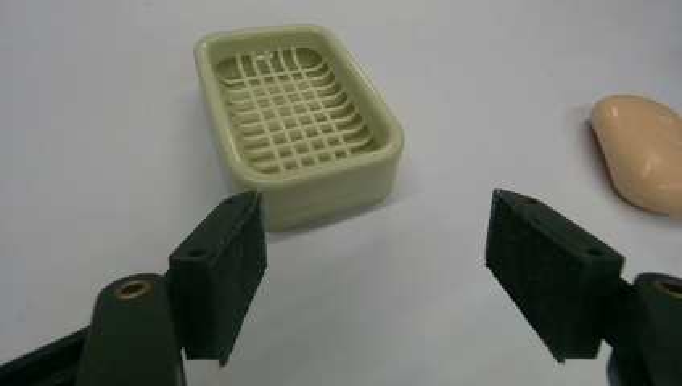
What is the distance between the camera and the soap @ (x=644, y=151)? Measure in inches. Close to 7.7 inches.
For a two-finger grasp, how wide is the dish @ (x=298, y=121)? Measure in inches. 3.3 inches
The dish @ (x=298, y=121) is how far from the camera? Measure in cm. Roughly 18.8 centimetres.
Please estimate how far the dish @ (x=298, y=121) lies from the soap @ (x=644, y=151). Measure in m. They're about 0.195 metres apart.
